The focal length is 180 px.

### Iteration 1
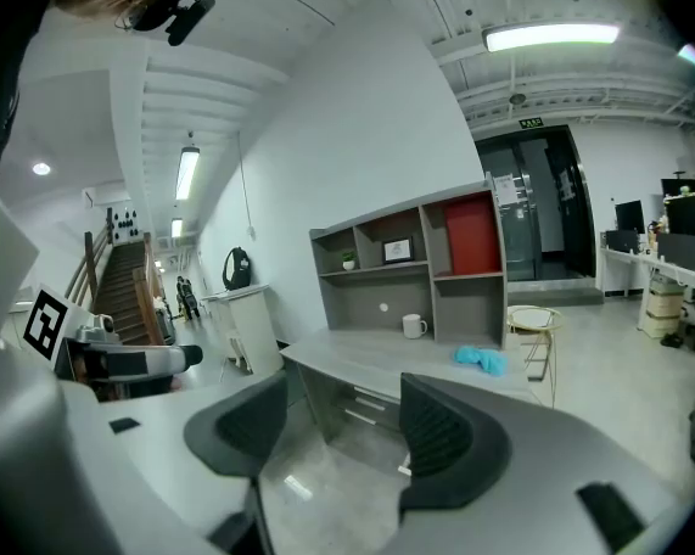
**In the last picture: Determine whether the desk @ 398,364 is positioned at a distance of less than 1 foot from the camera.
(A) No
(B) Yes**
A

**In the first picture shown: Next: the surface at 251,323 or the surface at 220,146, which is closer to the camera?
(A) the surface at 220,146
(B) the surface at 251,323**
B


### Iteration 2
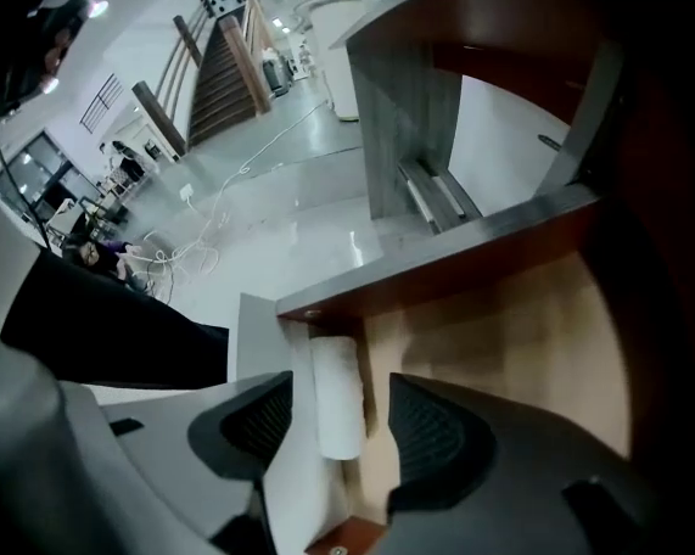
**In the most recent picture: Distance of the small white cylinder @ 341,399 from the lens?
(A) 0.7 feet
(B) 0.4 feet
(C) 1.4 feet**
B

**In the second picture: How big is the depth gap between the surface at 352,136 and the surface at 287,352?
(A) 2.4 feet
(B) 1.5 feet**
A

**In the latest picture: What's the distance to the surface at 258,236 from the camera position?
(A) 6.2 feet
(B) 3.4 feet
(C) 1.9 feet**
B

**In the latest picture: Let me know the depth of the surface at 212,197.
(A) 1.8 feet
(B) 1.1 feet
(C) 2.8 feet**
C

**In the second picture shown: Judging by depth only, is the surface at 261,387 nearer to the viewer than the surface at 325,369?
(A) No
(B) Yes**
B

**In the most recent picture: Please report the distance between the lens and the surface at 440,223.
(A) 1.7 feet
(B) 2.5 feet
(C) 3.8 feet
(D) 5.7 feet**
A

